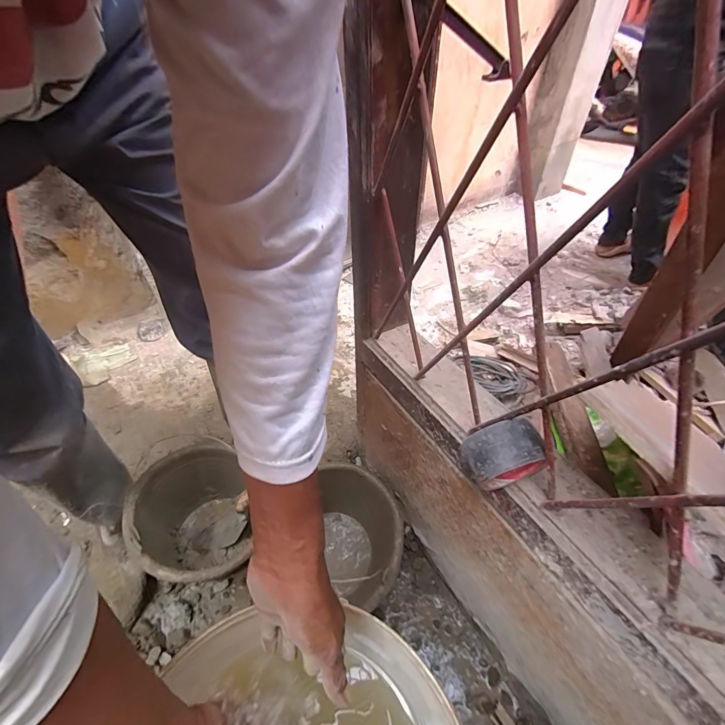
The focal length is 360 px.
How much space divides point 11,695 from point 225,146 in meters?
0.31

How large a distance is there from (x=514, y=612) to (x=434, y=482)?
0.19 meters

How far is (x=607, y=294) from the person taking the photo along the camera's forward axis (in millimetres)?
1308

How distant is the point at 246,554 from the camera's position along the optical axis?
1.884ft

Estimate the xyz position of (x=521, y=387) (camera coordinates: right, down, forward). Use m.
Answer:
(0.406, 0.064, 0.922)

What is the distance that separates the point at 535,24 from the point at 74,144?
1.89m

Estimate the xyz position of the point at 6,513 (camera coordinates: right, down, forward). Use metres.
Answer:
(-0.202, 0.085, 0.204)

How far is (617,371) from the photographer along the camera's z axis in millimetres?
259

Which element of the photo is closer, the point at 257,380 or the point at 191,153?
the point at 191,153

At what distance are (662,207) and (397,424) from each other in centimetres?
120.6

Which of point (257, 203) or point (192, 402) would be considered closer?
point (257, 203)

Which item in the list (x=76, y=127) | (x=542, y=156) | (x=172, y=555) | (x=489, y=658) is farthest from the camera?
(x=542, y=156)

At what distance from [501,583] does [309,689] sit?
0.27 metres

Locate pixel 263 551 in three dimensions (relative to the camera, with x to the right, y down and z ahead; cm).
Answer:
(-8.2, 15.6, 29.8)

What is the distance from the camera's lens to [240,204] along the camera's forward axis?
21.8cm

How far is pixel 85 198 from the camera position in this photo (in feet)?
3.35

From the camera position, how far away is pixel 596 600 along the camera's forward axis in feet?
1.14

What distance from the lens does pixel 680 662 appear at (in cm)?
29.9

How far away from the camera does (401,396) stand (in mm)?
548

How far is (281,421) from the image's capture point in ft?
0.91

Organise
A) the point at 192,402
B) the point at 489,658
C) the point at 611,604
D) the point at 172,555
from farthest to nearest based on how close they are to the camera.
the point at 192,402, the point at 172,555, the point at 489,658, the point at 611,604

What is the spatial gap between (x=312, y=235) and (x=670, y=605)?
41.8cm

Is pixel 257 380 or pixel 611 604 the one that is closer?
pixel 257 380
